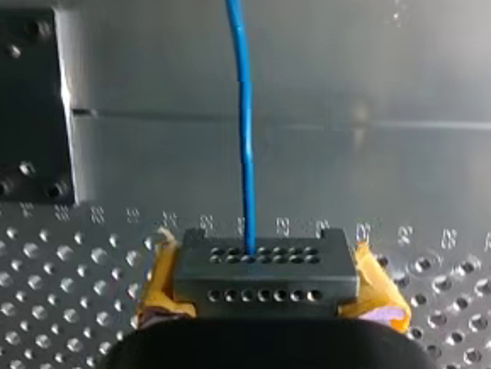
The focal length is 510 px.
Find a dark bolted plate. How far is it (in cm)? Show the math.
Position in the image: (19, 107)
Edge pixels: (11, 9), (28, 201)
Span in pixels = √((28 - 11)² + (201 - 9)²) = 193 px
True span ≈ 9.5 cm
Distance from the camera = focal length × true span / span in pixels = 510 × 9.5 / 193 = 25.1 cm
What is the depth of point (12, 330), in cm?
30.7
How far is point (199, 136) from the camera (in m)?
0.251
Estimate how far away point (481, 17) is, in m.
0.215
